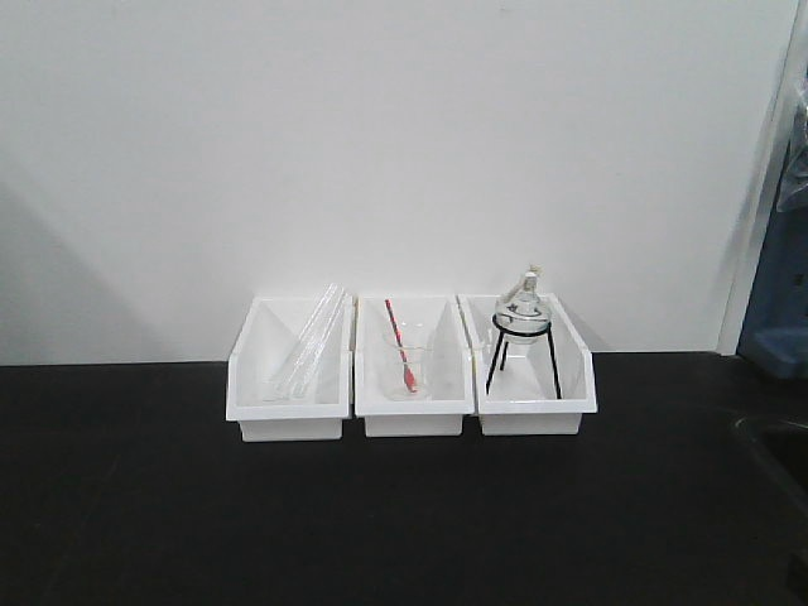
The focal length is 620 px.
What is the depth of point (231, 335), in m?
0.995
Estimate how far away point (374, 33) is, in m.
0.827
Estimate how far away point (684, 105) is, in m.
0.887
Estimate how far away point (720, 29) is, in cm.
83.8
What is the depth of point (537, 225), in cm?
94.2
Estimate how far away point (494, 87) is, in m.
0.861
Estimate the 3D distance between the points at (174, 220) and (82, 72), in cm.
22.5
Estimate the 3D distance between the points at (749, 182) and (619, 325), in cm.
28.7
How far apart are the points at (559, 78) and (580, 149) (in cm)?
10.5
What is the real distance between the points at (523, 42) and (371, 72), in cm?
20.9
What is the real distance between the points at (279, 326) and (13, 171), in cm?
43.1
